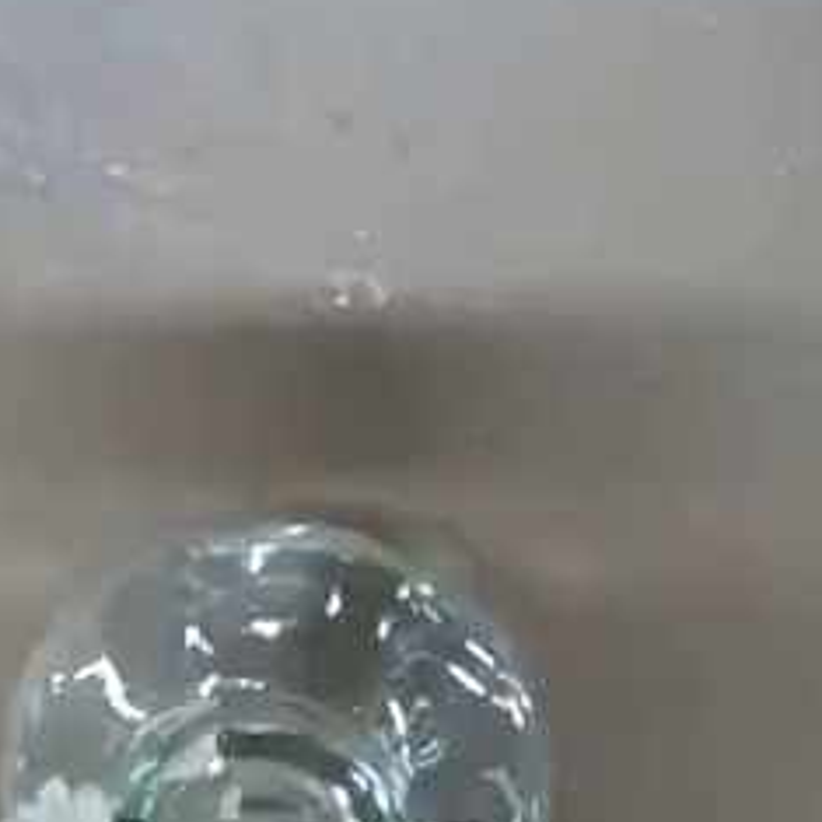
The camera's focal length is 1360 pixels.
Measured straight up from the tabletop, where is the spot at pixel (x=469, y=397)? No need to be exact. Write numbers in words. zero inches
